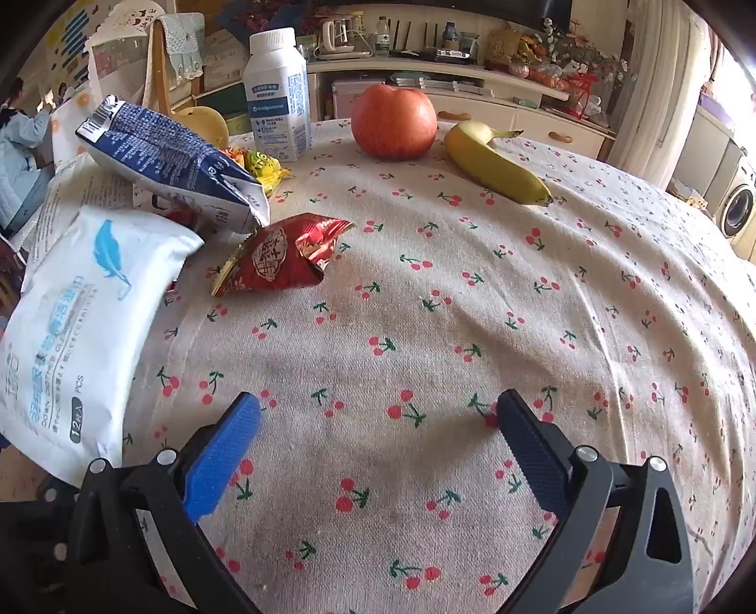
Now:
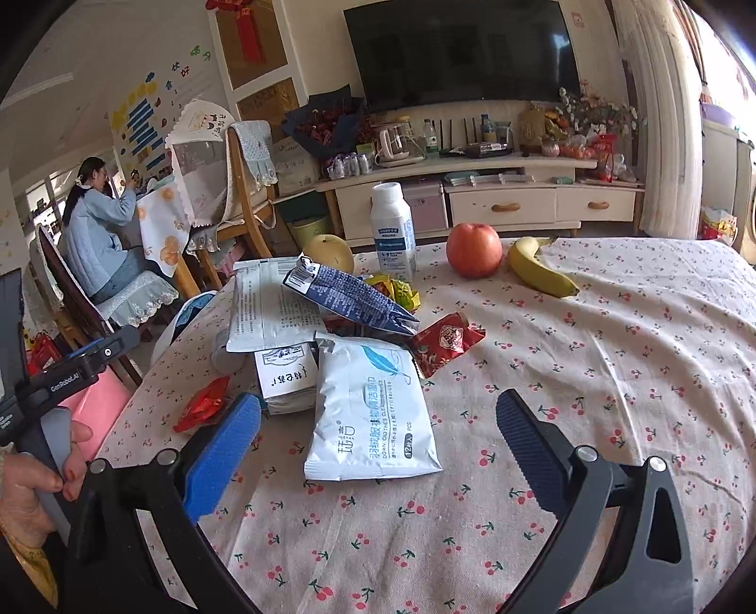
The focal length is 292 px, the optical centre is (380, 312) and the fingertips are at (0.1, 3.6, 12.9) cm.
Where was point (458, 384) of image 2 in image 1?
[319, 329]
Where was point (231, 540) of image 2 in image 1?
out of view
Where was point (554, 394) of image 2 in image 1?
[503, 374]
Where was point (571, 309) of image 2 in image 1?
[539, 224]
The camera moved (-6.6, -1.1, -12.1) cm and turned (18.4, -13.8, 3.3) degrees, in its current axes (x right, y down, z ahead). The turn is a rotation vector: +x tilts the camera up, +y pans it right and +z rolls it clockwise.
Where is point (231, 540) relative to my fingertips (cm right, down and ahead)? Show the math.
Match in image 1: out of view, so can't triangulate
Estimated depth ≈ 15.4 cm
Right of the camera ≈ -11.8 cm
Down from the camera ≈ 18.0 cm
Offset = (right, down, depth) − fingertips = (-11.8, 18.0, 15.4) − (0.1, 3.6, 12.9) = (-11.9, 14.4, 2.5) cm
Is that point where the fingertips would close? no
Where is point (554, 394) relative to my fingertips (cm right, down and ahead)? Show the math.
Match in image 1: (503, 374)
Lens distortion: too large to triangulate
Estimated depth ≈ 21.1 cm
Right of the camera ≈ 15.0 cm
Down from the camera ≈ 7.0 cm
Offset = (right, down, depth) − fingertips = (15.0, 7.0, 21.1) − (0.1, 3.6, 12.9) = (14.9, 3.4, 8.2) cm
Is that point where the fingertips would close? no
